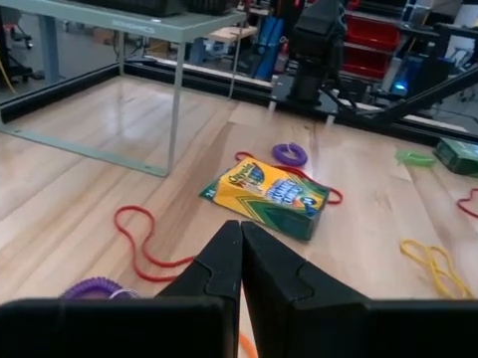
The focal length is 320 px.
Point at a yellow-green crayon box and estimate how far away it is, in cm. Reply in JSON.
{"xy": [265, 193], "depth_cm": 31.5}
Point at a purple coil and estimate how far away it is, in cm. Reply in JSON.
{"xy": [97, 284], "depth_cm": 21.8}
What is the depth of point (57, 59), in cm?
254.2
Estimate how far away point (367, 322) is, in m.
0.035
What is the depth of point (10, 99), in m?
0.418
